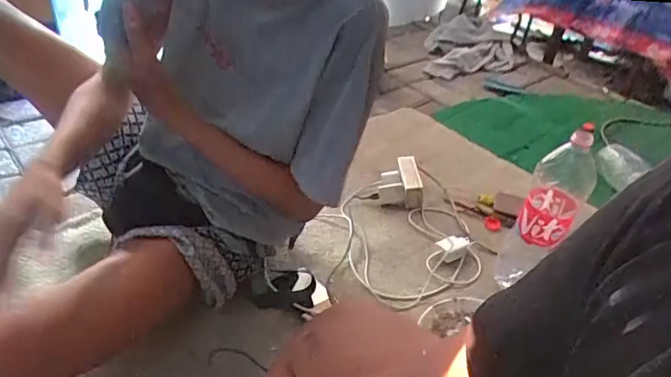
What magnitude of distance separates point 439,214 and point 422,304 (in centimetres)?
28.4

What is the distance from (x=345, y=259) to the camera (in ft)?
3.087

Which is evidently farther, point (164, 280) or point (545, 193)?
point (545, 193)

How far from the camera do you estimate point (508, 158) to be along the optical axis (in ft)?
4.375

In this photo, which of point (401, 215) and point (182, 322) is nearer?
point (182, 322)

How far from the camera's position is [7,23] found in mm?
800

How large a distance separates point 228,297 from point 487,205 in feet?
1.971

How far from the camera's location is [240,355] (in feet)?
2.392

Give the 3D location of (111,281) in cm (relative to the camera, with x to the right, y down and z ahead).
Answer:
(-29.8, 12.4, 69.1)

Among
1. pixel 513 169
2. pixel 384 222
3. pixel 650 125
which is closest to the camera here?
pixel 384 222

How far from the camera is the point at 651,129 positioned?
58.32 inches

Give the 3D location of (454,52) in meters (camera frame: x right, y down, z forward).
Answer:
(0.419, -0.479, 1.829)

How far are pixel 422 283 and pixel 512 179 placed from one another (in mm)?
494

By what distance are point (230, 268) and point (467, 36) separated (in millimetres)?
1506

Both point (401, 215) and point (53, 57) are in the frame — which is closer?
point (53, 57)

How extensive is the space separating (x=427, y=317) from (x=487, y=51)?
4.350ft

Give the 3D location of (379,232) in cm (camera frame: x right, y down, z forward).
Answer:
(8.6, 8.5, 100.6)

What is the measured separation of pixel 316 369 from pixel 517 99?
3.954 feet

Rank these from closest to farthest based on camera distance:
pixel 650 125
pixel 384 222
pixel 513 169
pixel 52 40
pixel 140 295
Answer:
pixel 140 295, pixel 52 40, pixel 384 222, pixel 513 169, pixel 650 125

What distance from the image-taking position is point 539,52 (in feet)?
6.757

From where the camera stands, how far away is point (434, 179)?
1.172 meters

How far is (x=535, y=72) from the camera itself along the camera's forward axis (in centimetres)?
200.7

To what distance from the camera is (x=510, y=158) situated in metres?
1.333
